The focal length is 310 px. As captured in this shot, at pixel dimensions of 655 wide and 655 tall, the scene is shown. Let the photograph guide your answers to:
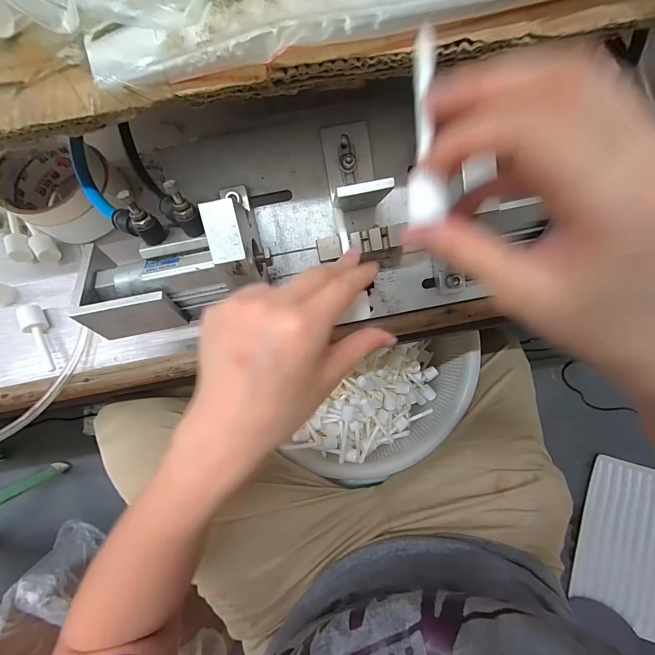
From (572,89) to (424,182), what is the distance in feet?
0.18

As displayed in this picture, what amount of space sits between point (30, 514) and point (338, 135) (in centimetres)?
153.1

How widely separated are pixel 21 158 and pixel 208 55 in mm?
253

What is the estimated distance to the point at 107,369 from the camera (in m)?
0.28

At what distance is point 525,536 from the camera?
335 millimetres

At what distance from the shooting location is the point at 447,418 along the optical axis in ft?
1.46

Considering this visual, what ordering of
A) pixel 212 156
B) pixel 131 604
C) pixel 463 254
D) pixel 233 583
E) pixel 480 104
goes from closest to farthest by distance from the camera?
pixel 480 104 < pixel 463 254 < pixel 131 604 < pixel 212 156 < pixel 233 583

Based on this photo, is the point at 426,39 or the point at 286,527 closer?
the point at 426,39

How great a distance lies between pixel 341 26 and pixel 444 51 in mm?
54

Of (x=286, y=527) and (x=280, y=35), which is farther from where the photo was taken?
(x=286, y=527)

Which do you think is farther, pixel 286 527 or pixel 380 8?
pixel 286 527

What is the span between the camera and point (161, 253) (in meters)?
0.20

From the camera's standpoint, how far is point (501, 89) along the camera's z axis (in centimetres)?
10.9

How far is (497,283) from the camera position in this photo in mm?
131

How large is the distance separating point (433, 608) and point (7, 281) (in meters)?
0.46

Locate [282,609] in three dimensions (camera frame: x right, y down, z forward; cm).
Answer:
(-4.7, 29.5, 32.4)

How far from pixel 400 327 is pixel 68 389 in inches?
11.83

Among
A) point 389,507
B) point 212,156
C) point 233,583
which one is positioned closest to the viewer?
point 212,156

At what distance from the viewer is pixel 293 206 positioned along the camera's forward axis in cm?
24.7

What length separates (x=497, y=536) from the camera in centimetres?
33.3

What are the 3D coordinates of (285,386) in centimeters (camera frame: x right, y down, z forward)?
(-2.0, 2.8, 14.8)

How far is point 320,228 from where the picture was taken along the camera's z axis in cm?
25.1

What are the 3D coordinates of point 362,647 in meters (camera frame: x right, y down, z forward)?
(0.023, 0.209, 0.201)
